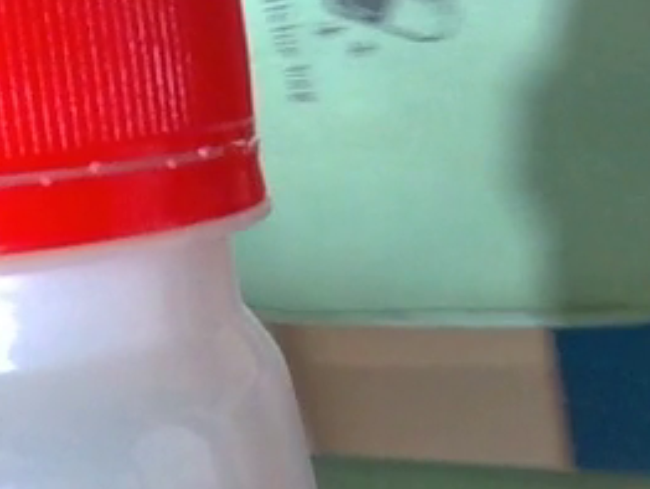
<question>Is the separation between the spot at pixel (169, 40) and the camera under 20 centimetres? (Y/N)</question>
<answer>Y</answer>
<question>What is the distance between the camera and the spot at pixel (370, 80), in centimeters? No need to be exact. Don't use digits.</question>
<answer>Thirty-three centimetres</answer>
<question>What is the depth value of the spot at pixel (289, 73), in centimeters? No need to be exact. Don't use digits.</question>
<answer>Thirty-four centimetres</answer>
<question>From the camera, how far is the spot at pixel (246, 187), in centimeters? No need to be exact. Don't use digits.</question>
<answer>Seven centimetres</answer>
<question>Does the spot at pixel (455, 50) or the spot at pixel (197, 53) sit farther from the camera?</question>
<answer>The spot at pixel (455, 50)</answer>
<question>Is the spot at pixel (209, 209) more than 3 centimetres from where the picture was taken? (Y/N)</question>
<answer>Y</answer>
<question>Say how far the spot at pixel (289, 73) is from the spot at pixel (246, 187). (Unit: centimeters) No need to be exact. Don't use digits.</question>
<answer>Twenty-eight centimetres</answer>
